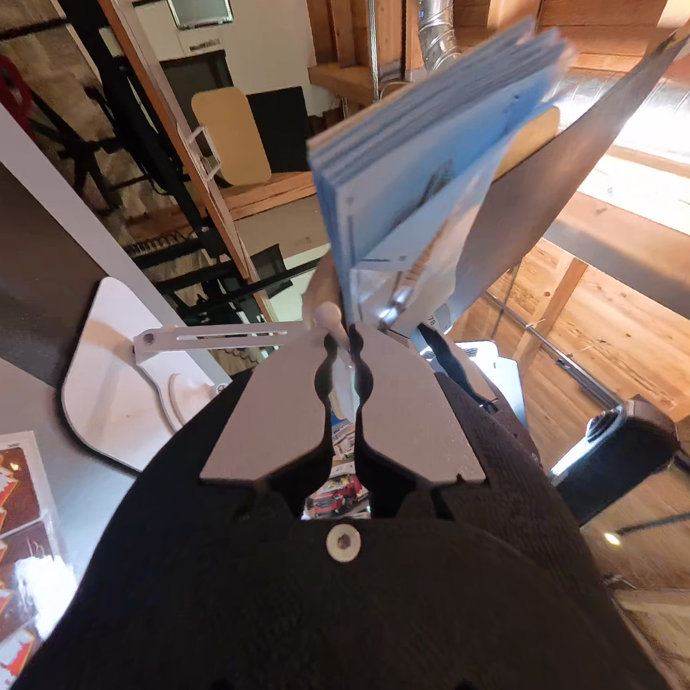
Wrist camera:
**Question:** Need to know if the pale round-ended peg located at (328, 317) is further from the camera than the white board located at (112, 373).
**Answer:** No

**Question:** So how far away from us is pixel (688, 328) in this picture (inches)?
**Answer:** 82.2 in

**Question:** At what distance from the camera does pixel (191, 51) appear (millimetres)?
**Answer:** 4366 mm

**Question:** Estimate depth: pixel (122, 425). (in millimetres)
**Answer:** 191 mm

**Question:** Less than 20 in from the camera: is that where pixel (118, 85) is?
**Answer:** No

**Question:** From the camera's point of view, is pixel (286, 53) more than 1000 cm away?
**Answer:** No

